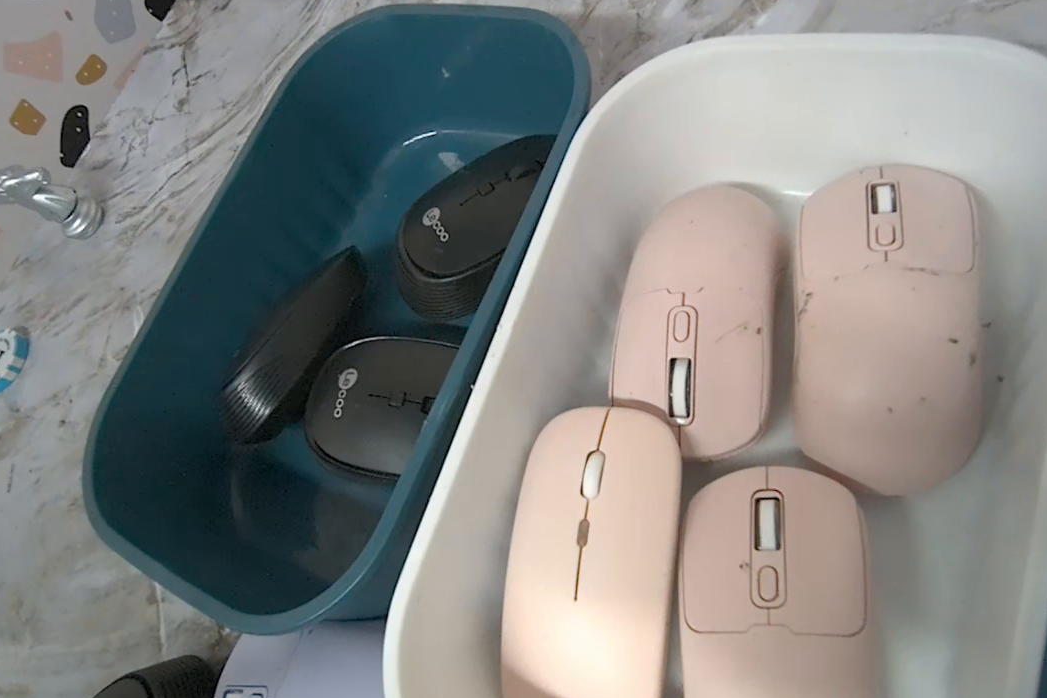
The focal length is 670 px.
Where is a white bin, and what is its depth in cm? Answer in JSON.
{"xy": [766, 111], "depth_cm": 24.6}
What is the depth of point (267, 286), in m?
0.324
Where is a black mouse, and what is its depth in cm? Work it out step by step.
Pixel: (459, 224)
Edge pixels: (416, 311), (496, 148)
Apparent span = √((496 − 416)² + (311 − 148)²) = 182 px
Real span ≈ 7.8 cm
Distance = focal length × real span ÷ apparent span = 670 × 7.8 ÷ 182 = 28.7 cm
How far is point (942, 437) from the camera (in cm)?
20.4
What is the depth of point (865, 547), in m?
0.200
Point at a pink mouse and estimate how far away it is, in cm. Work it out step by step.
Pixel: (773, 582)
Edge pixels: (683, 684), (879, 661)
Apparent span = √((879 − 683)² + (684 − 661)²) = 197 px
Real span ≈ 5.5 cm
Distance = focal length × real span ÷ apparent span = 670 × 5.5 ÷ 197 = 18.7 cm
